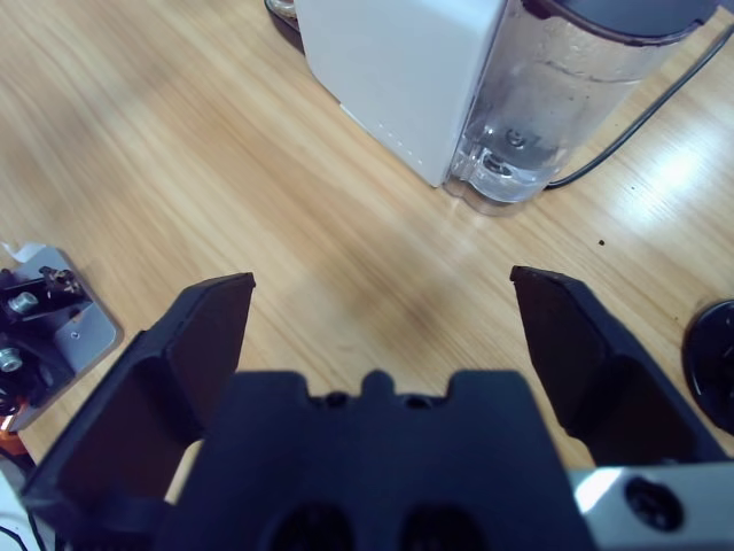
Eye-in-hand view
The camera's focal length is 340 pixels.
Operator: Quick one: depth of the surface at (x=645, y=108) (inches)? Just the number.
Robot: 12.7
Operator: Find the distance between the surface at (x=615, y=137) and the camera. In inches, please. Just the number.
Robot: 12.4
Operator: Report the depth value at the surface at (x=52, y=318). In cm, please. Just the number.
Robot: 25.3
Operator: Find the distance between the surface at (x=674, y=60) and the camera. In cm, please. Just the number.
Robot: 33.6
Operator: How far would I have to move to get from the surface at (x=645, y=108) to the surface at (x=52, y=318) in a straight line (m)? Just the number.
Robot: 0.545
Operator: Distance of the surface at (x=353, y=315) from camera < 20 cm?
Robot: no
